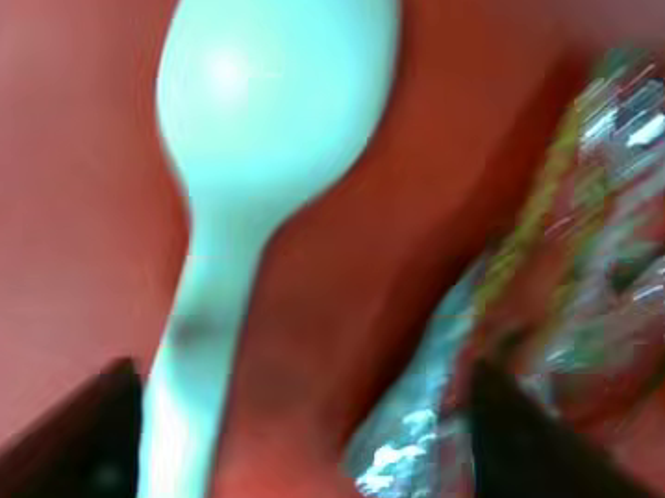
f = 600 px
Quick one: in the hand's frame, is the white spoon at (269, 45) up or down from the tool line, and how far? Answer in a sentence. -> The gripper's vertical error to the white spoon at (269, 45), expressed in its own frame, is 5.1 centimetres up.
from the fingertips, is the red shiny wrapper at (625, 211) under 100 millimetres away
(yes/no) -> yes
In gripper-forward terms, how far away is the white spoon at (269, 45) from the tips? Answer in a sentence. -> The forward distance from the fingertips along the tool axis to the white spoon at (269, 45) is 1.5 centimetres.
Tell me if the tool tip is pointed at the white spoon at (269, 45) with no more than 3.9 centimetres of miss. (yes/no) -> no
